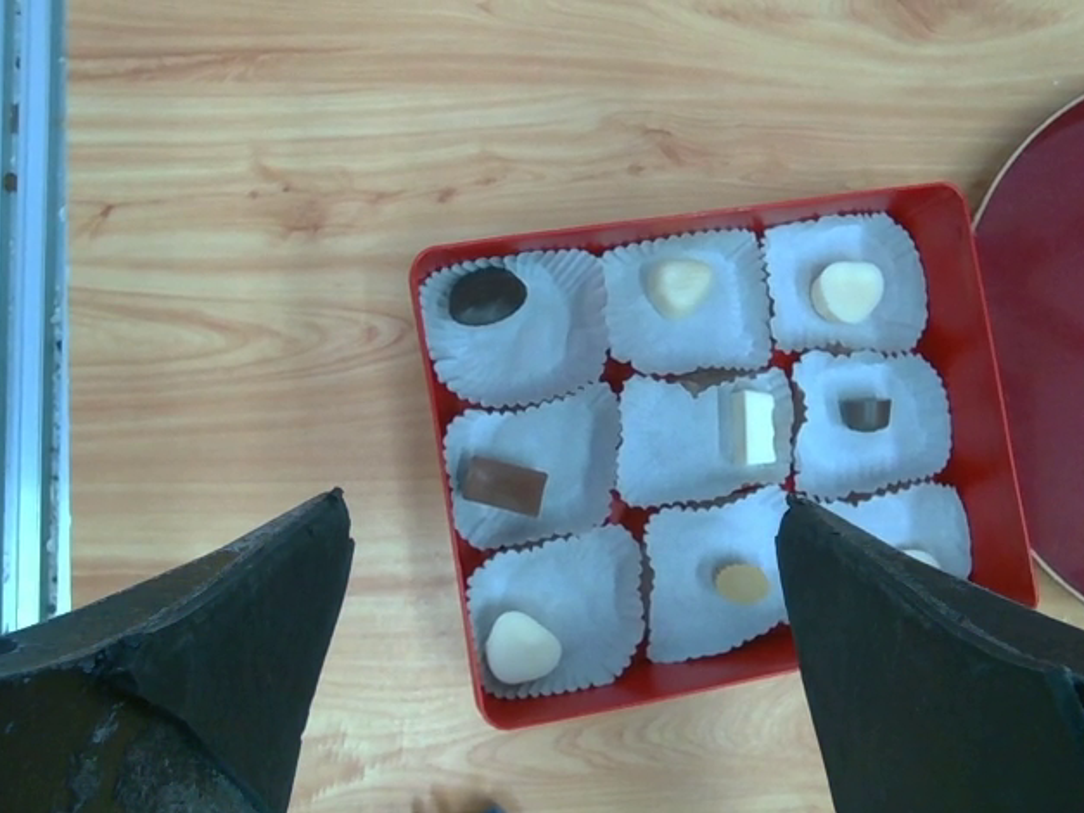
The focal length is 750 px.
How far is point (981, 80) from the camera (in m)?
0.401
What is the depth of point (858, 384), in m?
0.365
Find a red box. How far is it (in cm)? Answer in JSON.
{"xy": [925, 206], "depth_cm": 35.3}
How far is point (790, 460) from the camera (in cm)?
36.1
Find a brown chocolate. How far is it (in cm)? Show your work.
Location: (503, 485)
Endpoints: (464, 475), (544, 495)
Size in the image = √((544 − 464)² + (495 − 475)²) = 82 px
Real size ≈ 3.8 cm
Depth = focal length × real size / size in the image = 750 × 3.8 / 82 = 34.8 cm
